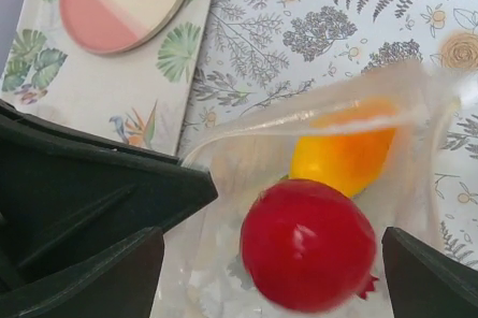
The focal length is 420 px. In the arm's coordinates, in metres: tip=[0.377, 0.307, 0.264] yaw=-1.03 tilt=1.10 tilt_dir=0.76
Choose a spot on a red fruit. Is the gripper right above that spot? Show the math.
Red fruit: pixel (307, 237)
Going straight down, the gripper lands at: (312, 243)
Gap right in the image ~ -0.002 m
Gap up in the image ~ 0.002 m
Image right, in the arm's axes = (cos(yaw), sin(yaw)) = (cos(-1.03), sin(-1.03)) = (0.515, -0.857)
Image up, in the arm's axes = (-sin(yaw), cos(yaw)) = (0.857, 0.515)
Move = gap right * image right + gap up * image up = -0.002 * (0.515, -0.857) + 0.002 * (0.857, 0.515) = (0.001, 0.003) m
New position = tip + move = (0.377, 0.307) + (0.001, 0.003) = (0.378, 0.310) m
Length of the move = sqrt(0.001**2 + 0.003**2) = 0.003 m
Lined up (within 0.02 m)? 0.003 < 0.02, so yes
